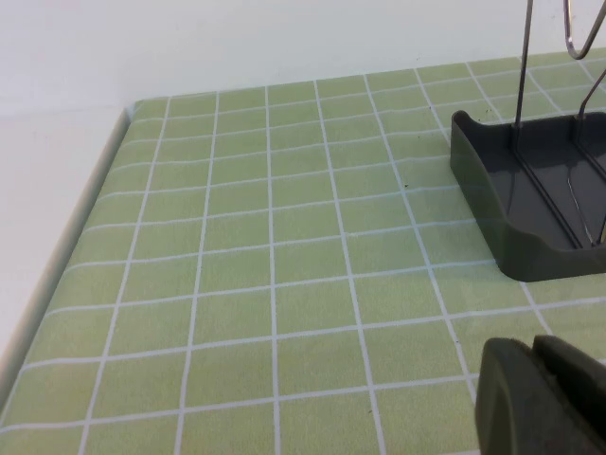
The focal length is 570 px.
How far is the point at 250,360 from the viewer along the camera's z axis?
321mm

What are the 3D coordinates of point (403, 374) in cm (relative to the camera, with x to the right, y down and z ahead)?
(5.5, 7.4, 30.3)

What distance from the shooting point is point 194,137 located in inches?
20.81

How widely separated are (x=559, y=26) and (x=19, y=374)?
561 mm

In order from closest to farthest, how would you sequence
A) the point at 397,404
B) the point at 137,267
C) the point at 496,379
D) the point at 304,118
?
the point at 496,379 → the point at 397,404 → the point at 137,267 → the point at 304,118

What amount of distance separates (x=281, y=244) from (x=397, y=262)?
0.081 m

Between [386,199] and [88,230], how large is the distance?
226 mm

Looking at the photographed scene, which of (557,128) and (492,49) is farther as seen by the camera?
(492,49)

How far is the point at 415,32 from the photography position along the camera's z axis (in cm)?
56.7

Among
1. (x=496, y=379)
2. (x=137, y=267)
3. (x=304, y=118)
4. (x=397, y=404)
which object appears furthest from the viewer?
(x=304, y=118)

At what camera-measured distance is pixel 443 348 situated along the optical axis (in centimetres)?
31.3

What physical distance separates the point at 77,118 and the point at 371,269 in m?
0.376

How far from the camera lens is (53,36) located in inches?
21.99

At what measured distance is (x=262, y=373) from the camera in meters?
0.313

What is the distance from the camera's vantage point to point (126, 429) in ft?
0.970

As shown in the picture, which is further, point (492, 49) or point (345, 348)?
point (492, 49)

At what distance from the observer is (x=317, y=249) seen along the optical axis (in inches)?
15.27

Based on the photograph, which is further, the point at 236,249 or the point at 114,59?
the point at 114,59

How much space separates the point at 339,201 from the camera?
1.405 feet

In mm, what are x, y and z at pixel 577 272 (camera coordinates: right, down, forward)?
(164, 22, 341)

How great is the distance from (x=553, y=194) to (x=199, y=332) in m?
0.262

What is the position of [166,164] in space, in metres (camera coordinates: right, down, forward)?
(-0.116, -0.062, 0.498)

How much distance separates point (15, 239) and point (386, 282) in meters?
0.281
